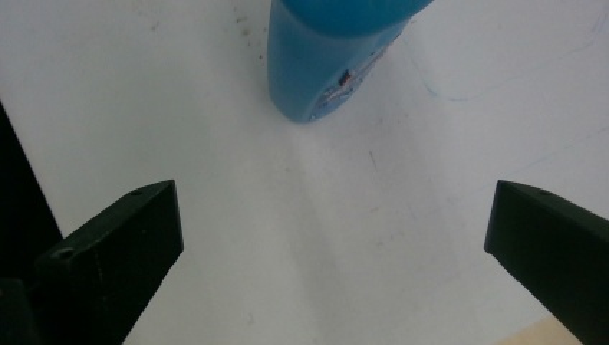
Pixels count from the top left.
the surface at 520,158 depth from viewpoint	25.5 centimetres
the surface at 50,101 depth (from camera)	22.6 centimetres
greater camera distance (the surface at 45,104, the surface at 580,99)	the surface at 580,99
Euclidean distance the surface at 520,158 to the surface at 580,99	7.3 centimetres
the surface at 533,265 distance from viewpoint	7.8 centimetres
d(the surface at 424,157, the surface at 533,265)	17.8 centimetres
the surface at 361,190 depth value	24.4 centimetres
